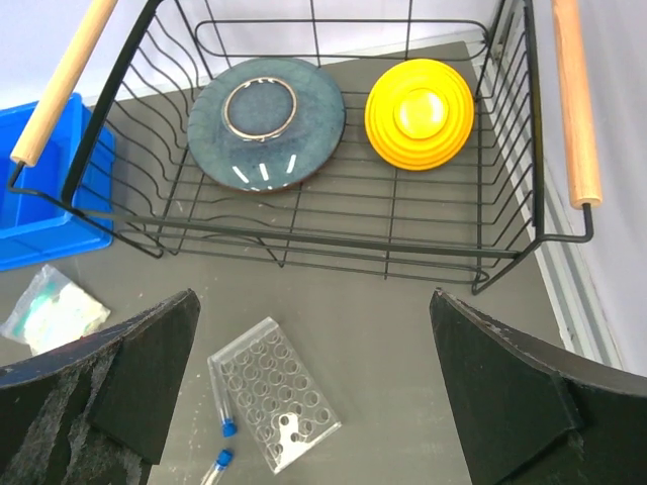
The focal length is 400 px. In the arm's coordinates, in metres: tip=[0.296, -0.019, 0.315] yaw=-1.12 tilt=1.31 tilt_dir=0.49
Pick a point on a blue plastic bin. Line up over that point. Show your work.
Blue plastic bin: at (38, 231)
Spot straight below the gripper: (354, 384)
Gap right in the picture ≈ -0.354 m
Gap up in the picture ≈ 0.160 m
Picture right, in the arm's axes = (cos(yaw), sin(yaw)) = (cos(-1.12), sin(-1.12)) = (0.436, -0.900)
Picture up, in the arm's axes = (-sin(yaw), cos(yaw)) = (0.900, 0.436)
Move = gap right · picture right + gap up · picture up = -0.354 · (0.436, -0.900) + 0.160 · (0.900, 0.436) = (-0.010, 0.388) m
Goal = tip + move = (0.296, -0.019) + (-0.010, 0.388) = (0.286, 0.369) m
Length of the move = √((-0.010)² + 0.388²) = 0.388 m
Lined up already (within 0.02 m)? 0.388 ≥ 0.02, so no
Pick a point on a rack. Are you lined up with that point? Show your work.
Rack: at (461, 221)
Spot straight below the gripper: (354, 384)
Gap right in the picture ≈ 0.132 m
Gap up in the picture ≈ 0.179 m
Picture right, in the arm's axes = (cos(yaw), sin(yaw)) = (cos(-1.12), sin(-1.12)) = (0.436, -0.900)
Picture up, in the arm's axes = (-sin(yaw), cos(yaw)) = (0.900, 0.436)
Move = gap right · picture right + gap up · picture up = 0.132 · (0.436, -0.900) + 0.179 · (0.900, 0.436) = (0.219, -0.041) m
Goal = tip + move = (0.296, -0.019) + (0.219, -0.041) = (0.515, -0.060) m
Length of the move = √(0.219² + (-0.041)²) = 0.223 m
Lined up (within 0.02 m)? 0.223 ≥ 0.02, so no
